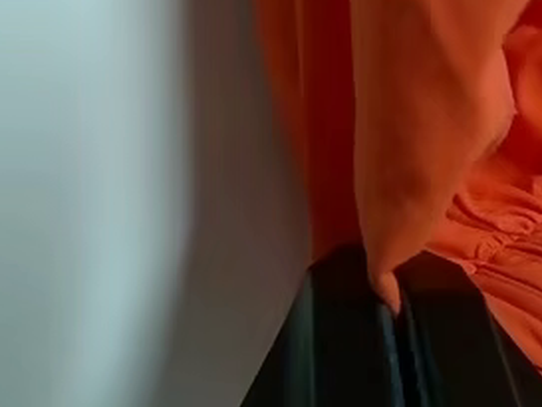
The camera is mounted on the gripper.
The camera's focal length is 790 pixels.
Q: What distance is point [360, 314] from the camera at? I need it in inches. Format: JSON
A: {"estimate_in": 2.8}
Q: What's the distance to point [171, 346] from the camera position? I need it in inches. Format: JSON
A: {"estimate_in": 3.7}
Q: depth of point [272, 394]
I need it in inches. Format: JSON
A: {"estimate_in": 2.6}
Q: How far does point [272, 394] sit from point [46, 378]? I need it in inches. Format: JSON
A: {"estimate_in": 1.2}
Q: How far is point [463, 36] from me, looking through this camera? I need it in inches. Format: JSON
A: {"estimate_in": 2.9}
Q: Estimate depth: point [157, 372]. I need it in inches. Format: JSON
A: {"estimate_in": 3.7}
